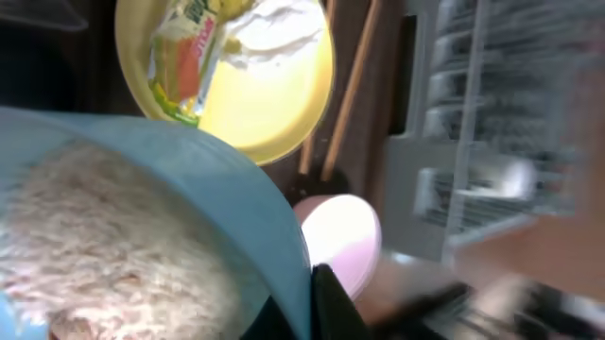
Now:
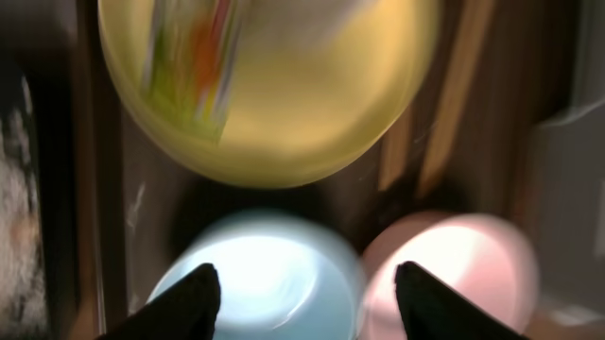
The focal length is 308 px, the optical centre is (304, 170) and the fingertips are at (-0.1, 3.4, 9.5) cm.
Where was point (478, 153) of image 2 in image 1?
[357, 152]
